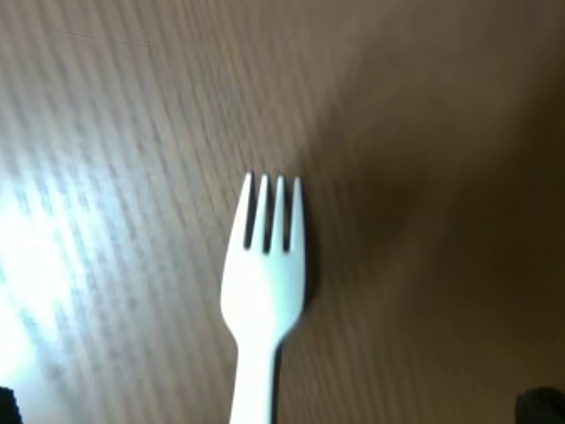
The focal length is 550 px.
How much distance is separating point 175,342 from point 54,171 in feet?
0.230

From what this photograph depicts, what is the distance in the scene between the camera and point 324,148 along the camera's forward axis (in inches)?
6.95

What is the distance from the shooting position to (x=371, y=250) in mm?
182

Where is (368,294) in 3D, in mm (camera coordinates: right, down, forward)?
(29, 28, 185)

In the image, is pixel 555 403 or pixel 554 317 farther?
pixel 554 317

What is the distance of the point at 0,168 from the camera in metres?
0.174

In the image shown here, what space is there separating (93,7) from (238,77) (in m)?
0.050

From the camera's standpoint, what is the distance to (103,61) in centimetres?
17.0

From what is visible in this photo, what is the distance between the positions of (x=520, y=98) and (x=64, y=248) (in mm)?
156

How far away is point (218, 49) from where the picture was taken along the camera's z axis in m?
0.171

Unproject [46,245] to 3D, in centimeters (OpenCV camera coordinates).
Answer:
(-7.9, 1.1, 17.8)

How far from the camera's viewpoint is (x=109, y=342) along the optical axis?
7.28 inches

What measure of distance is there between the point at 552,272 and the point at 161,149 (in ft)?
0.447

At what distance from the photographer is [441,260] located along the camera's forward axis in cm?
18.4

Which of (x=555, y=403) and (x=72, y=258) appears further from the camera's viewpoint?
(x=72, y=258)

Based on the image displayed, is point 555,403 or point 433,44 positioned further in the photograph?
point 433,44

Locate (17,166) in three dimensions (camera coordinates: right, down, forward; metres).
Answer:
(-0.087, -0.015, 0.174)

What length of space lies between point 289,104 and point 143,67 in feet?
0.156

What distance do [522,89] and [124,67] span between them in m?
0.126

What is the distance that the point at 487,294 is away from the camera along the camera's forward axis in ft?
0.611

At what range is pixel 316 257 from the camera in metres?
0.182
